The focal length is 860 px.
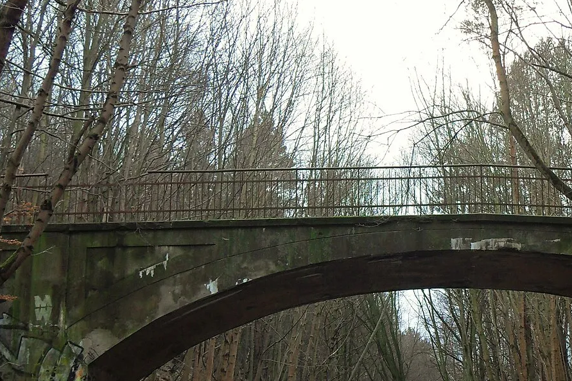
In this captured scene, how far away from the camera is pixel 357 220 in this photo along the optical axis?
13138 millimetres

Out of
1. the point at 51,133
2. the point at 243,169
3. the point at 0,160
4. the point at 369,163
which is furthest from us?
the point at 369,163

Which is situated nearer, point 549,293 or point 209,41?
point 549,293

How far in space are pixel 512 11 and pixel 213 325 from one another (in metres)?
7.42

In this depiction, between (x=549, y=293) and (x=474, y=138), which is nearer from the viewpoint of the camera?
(x=549, y=293)

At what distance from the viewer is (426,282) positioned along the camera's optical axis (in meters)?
15.0

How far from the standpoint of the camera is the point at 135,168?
60.7ft

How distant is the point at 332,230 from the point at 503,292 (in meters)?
13.1

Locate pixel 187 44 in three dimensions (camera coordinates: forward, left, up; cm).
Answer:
(1903, 203, 310)

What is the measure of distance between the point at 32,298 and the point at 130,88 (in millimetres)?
4353

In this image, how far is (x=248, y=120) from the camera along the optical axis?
22404 mm

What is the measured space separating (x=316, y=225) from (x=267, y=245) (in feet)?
2.69

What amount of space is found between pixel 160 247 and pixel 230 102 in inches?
347

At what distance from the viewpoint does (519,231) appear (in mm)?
12922

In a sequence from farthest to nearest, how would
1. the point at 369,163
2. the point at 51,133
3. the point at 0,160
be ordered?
the point at 369,163 → the point at 0,160 → the point at 51,133

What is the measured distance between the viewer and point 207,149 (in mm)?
21036

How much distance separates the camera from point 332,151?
81.8 feet

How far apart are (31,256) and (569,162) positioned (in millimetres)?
12501

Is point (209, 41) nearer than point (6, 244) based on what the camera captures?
No

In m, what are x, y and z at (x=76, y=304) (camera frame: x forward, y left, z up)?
(13.62, 3.13, -1.75)

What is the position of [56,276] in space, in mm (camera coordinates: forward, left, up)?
(13769, 3444, -1323)

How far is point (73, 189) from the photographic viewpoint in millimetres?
13830

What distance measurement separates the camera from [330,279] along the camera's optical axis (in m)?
14.1
